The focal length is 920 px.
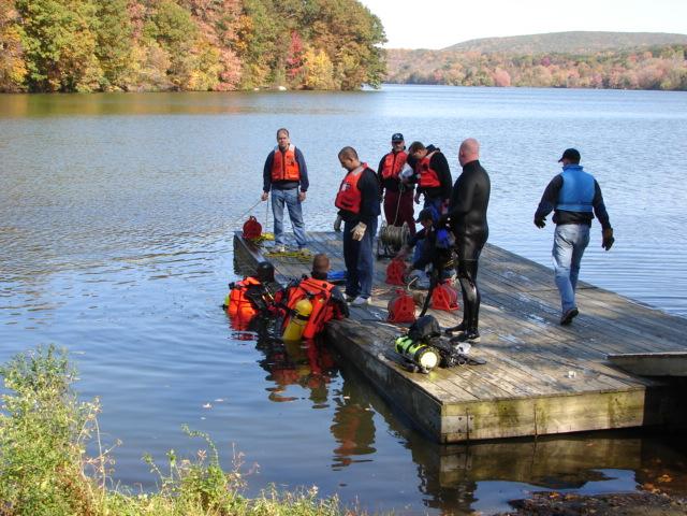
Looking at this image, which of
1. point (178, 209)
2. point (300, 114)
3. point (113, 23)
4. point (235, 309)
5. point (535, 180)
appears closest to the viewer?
point (235, 309)

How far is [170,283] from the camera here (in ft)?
40.9

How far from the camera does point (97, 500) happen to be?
491 cm

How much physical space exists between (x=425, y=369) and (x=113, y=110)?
43.8 metres

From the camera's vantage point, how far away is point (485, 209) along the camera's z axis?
829 centimetres

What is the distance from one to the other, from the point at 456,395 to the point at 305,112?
162ft

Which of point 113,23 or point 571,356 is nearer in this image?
point 571,356

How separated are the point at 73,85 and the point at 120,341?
60205 millimetres

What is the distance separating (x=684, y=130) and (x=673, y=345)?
133 ft

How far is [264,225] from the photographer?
18.0 metres

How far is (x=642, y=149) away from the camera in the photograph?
110ft

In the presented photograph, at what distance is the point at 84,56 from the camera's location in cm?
6475

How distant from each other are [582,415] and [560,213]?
2.36 m

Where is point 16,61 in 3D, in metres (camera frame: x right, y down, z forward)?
(-21.25, -12.74, 59.72)

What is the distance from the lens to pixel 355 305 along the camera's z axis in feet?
32.9

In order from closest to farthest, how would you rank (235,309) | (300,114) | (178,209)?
(235,309), (178,209), (300,114)

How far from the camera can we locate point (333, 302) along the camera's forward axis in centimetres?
959

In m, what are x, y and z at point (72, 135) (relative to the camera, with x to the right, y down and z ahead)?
(-9.79, -4.40, 33.19)

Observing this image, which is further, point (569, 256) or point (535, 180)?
point (535, 180)

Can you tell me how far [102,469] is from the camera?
5238 millimetres

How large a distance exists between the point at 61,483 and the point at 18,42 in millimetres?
59811

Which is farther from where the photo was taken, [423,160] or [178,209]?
[178,209]

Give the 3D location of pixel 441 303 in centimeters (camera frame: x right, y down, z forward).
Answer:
(104, 48, 968)
